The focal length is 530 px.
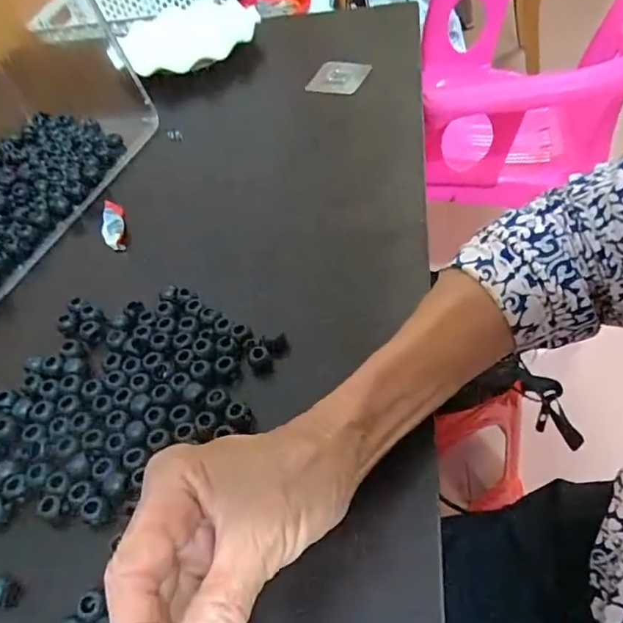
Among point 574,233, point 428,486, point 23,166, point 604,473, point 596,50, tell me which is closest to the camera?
point 428,486

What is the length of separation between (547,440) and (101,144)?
2.216ft

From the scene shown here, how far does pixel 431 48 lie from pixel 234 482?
47.86 inches

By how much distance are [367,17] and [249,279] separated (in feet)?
1.29

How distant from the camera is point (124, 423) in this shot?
12.82 inches

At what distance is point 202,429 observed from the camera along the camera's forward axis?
0.31 m

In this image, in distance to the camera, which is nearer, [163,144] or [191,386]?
[191,386]

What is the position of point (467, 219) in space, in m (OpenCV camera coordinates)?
(0.356, -0.209, 1.199)

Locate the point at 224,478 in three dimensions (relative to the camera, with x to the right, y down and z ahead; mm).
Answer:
(-36, 69, 219)

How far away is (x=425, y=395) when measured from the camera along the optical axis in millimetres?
278

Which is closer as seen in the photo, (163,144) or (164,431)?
(164,431)

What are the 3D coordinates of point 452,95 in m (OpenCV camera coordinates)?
(0.204, -0.312, 0.766)

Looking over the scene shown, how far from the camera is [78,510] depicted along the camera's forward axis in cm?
29.3

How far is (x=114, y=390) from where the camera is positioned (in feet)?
1.12

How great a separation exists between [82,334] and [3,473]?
0.353 feet

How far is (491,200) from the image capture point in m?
0.99

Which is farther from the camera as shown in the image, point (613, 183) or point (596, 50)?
point (596, 50)

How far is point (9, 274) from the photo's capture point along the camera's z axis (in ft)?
1.44

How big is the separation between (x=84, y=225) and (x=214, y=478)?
0.36m

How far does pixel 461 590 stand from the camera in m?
0.44

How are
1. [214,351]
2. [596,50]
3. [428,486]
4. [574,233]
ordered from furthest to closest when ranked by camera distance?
[596,50], [214,351], [574,233], [428,486]

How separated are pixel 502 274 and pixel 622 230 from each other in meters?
0.07

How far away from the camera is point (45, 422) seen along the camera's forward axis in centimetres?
33.5
